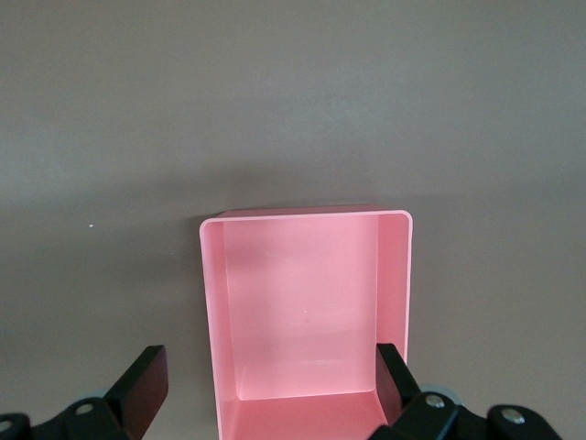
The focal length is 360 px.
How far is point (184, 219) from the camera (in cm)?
48.4
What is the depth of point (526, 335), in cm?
55.2
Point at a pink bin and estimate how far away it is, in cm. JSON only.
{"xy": [308, 283], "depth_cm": 51.5}
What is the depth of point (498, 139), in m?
0.485
